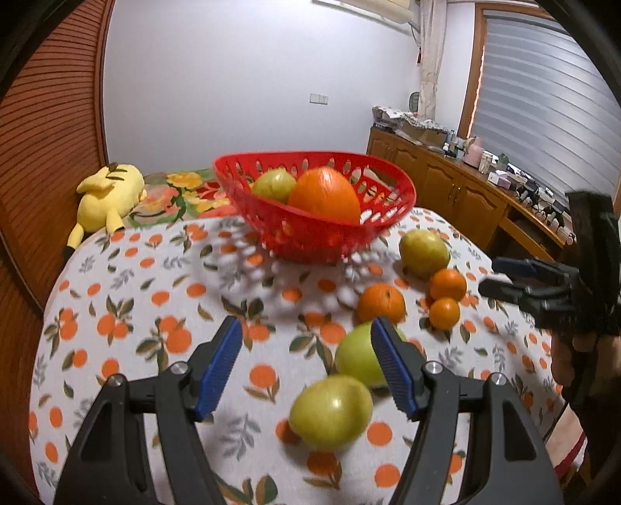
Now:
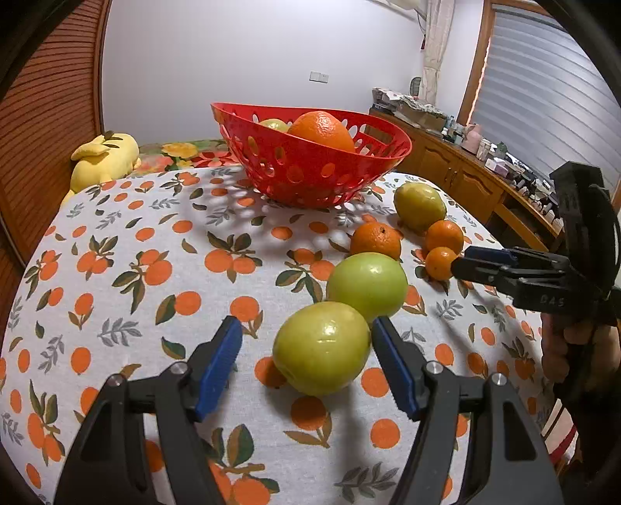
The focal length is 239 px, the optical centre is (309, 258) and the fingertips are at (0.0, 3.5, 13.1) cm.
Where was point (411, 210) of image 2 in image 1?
[415, 260]
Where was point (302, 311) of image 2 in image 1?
[313, 388]
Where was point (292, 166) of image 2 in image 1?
[299, 236]
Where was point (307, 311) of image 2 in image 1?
[318, 388]
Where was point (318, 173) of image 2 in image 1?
[325, 242]
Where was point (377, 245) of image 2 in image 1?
[382, 310]
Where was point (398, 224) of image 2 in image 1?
[403, 271]
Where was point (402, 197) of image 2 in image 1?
[407, 247]
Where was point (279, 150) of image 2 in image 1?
[286, 224]
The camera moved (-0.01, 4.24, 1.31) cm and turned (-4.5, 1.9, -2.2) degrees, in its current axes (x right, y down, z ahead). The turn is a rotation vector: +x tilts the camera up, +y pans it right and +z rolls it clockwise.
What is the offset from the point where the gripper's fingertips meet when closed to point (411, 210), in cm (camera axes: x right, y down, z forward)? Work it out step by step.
Match in image 1: (415, 260)
Lens distortion: too large to triangulate
Estimated depth ≈ 26.2 cm
Right of the camera ≈ 12.1 cm
Down from the camera ≈ -5.6 cm
Offset = (right, down, depth) - fingertips = (12.1, -5.6, 26.2) - (0.0, 3.5, 13.1) = (12.1, -9.1, 13.1) cm
Between the fingers? no
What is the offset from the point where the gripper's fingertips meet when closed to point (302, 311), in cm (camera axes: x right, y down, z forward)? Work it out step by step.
Match in image 1: (313, 388)
Lens distortion: too large to triangulate
Estimated depth ≈ 12.2 cm
Right of the camera = (x - centre x) × depth / focal length = (302 - 309) × 12.2 / 239 = -0.4 cm
Down from the camera = (y - centre y) × depth / focal length = (311 - 258) × 12.2 / 239 = 2.7 cm
Offset = (right, down, depth) - fingertips = (-0.4, 2.7, 12.2) - (0.0, 3.5, 13.1) = (-0.4, -0.8, -0.9) cm
Between the fingers? yes
